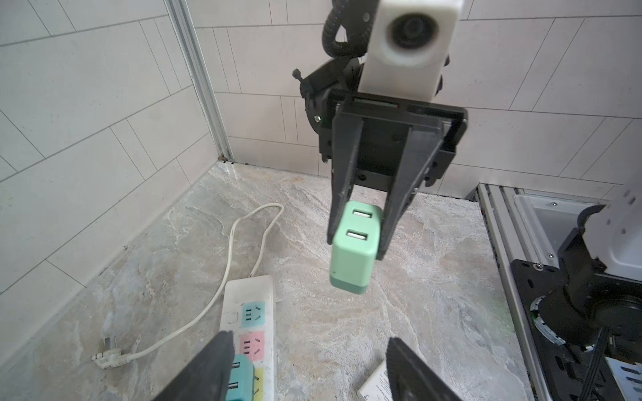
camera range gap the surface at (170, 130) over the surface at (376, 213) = 395 mm
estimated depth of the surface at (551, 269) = 375 mm
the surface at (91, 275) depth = 432 mm
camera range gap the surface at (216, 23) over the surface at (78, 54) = 131 mm
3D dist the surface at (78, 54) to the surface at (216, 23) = 262 mm
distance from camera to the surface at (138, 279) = 418 mm
